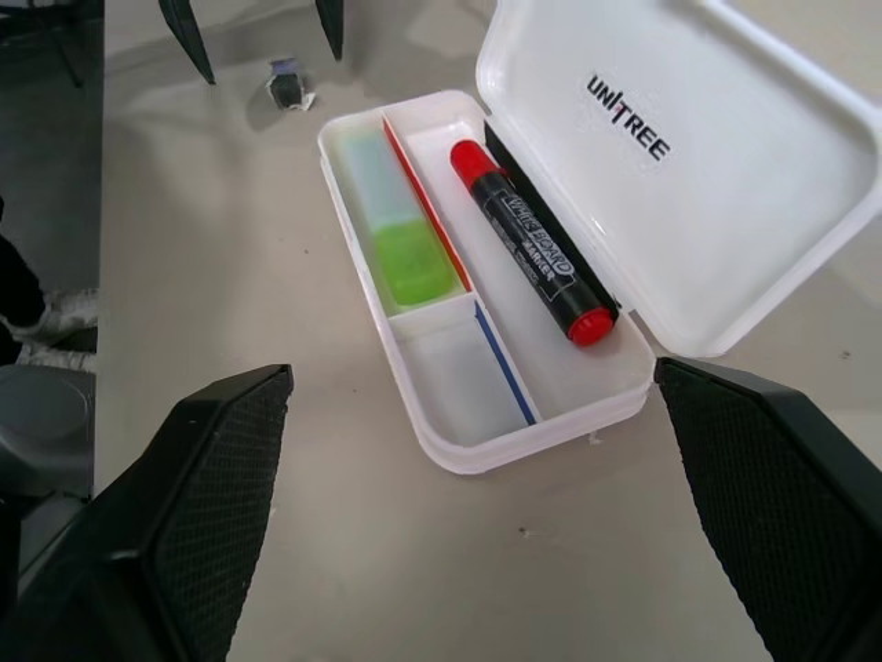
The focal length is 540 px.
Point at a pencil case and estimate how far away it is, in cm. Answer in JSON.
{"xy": [689, 181], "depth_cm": 17.7}
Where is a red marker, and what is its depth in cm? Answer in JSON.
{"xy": [531, 242], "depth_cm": 21.7}
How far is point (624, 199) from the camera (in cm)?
20.2
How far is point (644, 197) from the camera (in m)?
0.19
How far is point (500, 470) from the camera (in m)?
0.18
